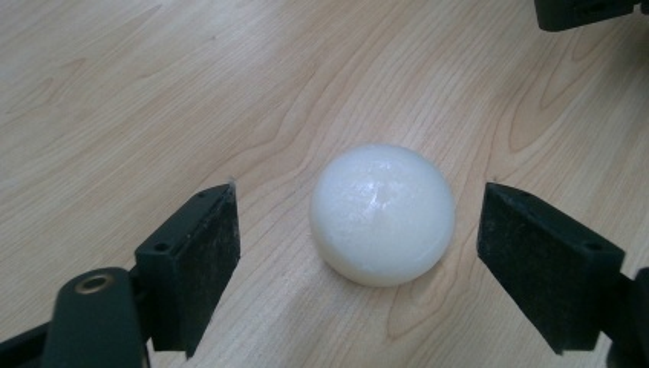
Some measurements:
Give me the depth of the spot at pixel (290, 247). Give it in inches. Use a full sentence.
The spot at pixel (290, 247) has a depth from the camera of 6.9 in.

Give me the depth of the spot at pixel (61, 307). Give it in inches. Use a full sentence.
The spot at pixel (61, 307) has a depth from the camera of 2.2 in.

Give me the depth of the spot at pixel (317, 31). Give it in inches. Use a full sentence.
The spot at pixel (317, 31) has a depth from the camera of 9.4 in.

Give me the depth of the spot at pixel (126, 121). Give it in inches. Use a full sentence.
The spot at pixel (126, 121) has a depth from the camera of 8.4 in.

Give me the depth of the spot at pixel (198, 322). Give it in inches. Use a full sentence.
The spot at pixel (198, 322) has a depth from the camera of 2.9 in.

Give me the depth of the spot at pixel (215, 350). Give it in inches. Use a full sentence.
The spot at pixel (215, 350) has a depth from the camera of 6.1 in.

